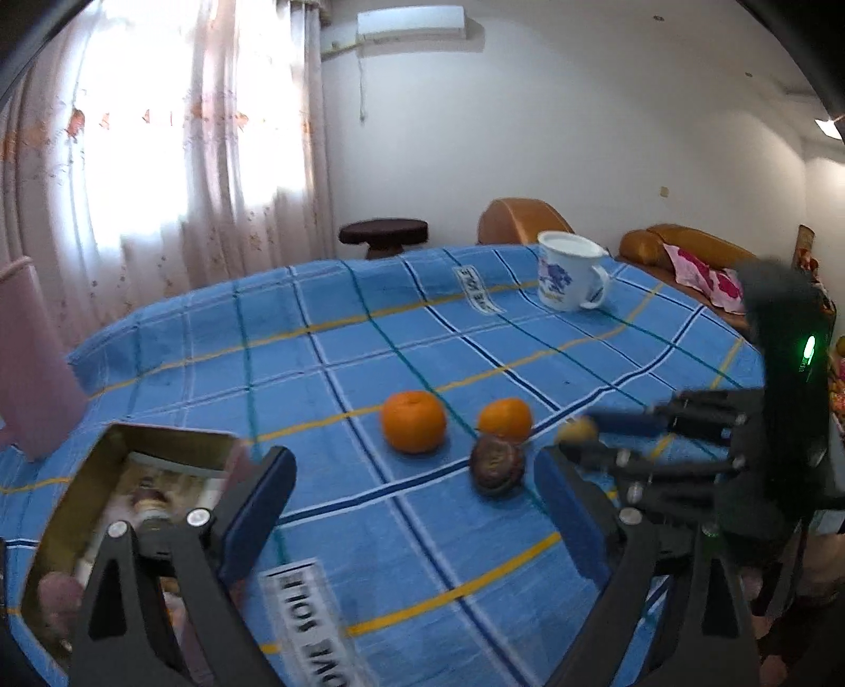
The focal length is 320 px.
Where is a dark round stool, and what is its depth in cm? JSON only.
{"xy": [382, 232], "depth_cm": 190.8}
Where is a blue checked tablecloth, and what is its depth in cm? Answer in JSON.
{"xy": [369, 360], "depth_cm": 32.1}
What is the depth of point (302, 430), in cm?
23.9
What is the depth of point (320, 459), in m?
0.22
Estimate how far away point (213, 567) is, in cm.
5.2
